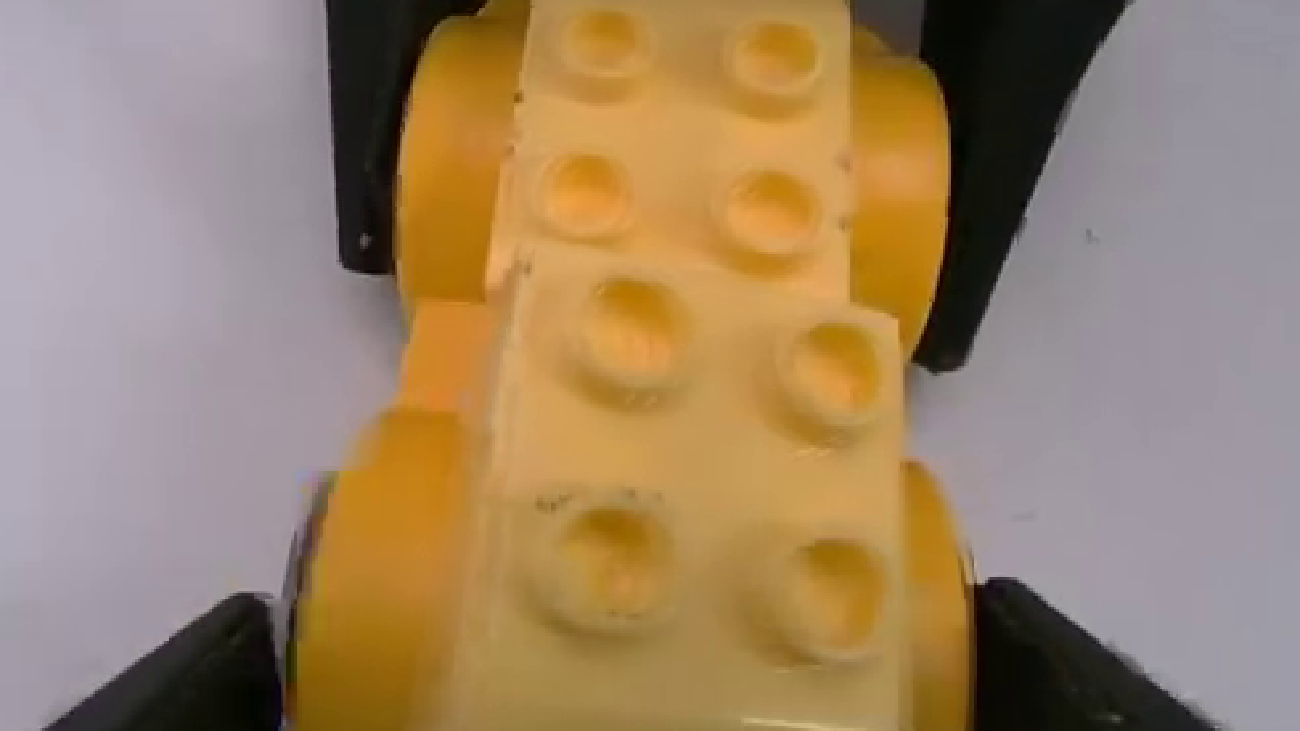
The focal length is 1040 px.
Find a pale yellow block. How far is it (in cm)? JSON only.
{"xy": [684, 88], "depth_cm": 9.9}
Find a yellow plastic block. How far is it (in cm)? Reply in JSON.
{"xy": [673, 711], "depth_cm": 7.0}
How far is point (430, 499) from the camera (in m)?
0.086
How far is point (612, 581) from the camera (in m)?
0.073
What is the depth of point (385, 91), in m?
0.110
